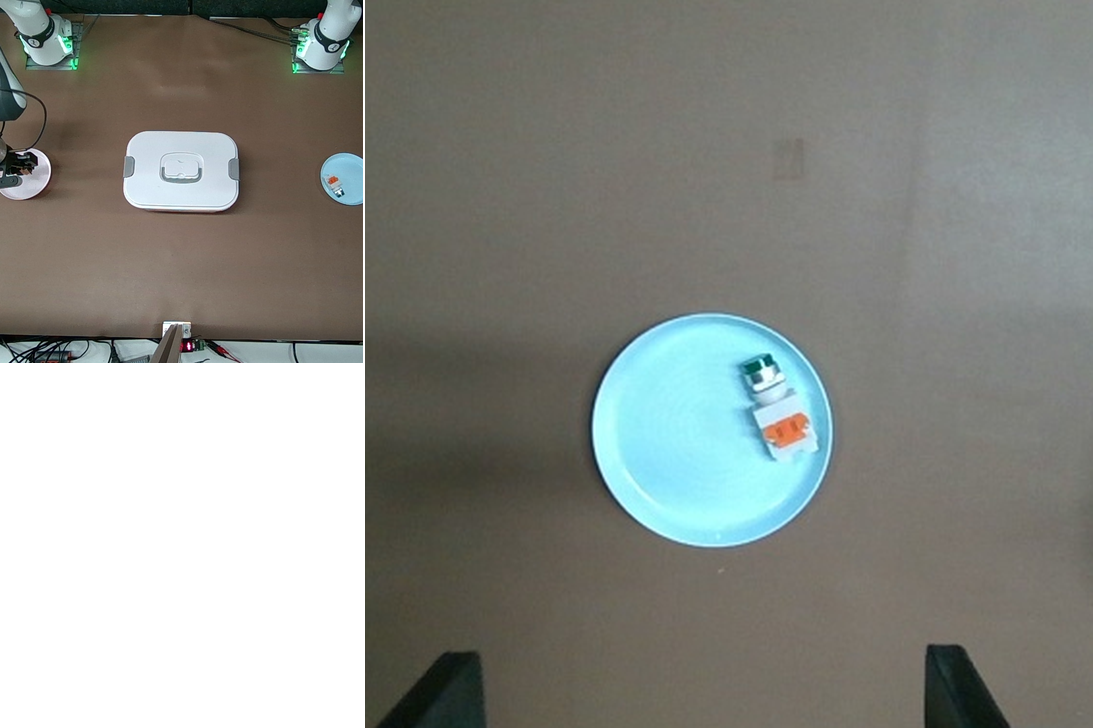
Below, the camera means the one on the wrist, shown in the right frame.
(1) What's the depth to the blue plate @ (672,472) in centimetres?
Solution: 59.2
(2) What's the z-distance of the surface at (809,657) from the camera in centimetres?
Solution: 61.5
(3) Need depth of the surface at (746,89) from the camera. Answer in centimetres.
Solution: 55.1
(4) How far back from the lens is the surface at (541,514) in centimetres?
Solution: 60.6
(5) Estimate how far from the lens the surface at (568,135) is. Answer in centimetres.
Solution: 56.1
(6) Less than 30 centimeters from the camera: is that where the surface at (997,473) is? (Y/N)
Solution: N.
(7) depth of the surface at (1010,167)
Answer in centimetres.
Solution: 55.0
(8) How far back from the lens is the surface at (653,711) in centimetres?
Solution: 62.9
